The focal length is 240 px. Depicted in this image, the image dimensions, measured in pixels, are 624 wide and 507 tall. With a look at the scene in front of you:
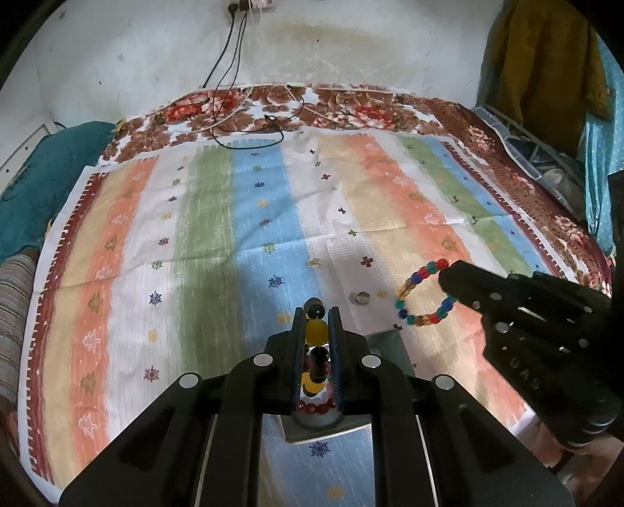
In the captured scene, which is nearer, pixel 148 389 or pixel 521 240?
pixel 148 389

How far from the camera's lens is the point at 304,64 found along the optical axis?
2.272 feet

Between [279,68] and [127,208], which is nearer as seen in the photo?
[127,208]

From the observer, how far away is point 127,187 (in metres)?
0.441

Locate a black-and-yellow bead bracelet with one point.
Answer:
[315, 332]

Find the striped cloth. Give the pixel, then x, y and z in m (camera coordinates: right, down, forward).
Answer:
(218, 234), at (-0.163, -0.039, 0.378)

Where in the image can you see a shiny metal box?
[390, 343]

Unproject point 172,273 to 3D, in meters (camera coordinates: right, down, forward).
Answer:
(-0.220, 0.025, 0.321)

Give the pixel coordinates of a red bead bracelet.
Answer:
(316, 408)

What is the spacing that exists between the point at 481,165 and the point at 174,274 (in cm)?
100.5

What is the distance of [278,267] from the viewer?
0.352 metres

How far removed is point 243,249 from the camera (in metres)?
0.366

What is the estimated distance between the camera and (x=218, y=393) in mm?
63

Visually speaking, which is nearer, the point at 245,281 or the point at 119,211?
the point at 245,281

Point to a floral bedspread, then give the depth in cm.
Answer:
(351, 109), 72.8 cm

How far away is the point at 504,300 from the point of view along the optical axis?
99 millimetres

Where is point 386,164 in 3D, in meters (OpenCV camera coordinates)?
(0.182, -0.241, 0.570)

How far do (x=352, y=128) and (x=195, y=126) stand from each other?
19.99 inches

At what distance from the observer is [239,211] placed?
41.6cm

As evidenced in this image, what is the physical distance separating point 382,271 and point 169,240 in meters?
0.359

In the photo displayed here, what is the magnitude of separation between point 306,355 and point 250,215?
344 mm

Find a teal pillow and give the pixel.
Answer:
(35, 183)

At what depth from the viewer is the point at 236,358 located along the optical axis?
260mm
